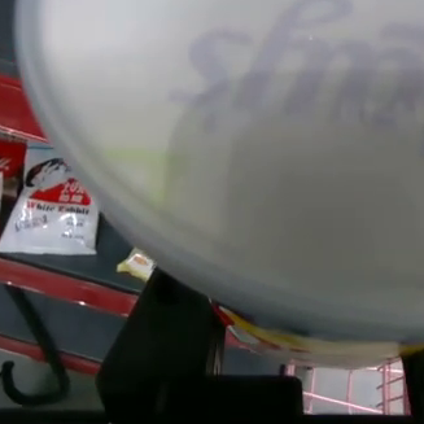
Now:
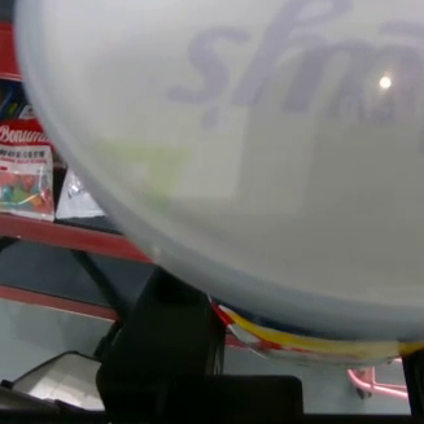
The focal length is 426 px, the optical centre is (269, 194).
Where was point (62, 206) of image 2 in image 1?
[7, 239]
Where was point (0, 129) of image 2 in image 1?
out of view
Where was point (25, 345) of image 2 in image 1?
out of view
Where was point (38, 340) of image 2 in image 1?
out of view
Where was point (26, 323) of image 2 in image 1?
out of view
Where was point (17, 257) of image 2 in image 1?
out of view
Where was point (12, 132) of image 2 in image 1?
out of view
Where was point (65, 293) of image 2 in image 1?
out of view
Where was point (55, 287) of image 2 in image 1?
out of view
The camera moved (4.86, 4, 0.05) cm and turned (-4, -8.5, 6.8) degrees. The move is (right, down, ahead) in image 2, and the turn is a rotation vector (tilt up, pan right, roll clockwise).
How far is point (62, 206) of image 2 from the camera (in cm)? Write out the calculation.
Same point in image 1: (7, 239)
Lens distortion: small
Without the rotation = (7, 239) rotated by (4, 8.5, -6.8) degrees = (93, 232)
Parallax in x = 93 - 62 = 31 px
Pixels from centre = 93 - 269 = -176 px
Depth = (focal length × move right - pixels from centre × move ahead) / parallax = (426 × 4.86 - (-176) × 0.05) / 31 = (2070.36 - (-8.8)) / 31 = 2079.16 / 31 = 67.1 cm
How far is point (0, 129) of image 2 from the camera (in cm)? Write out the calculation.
Same point in image 1: out of view, so can't triangulate
Estimated depth ≈ 71.4 cm
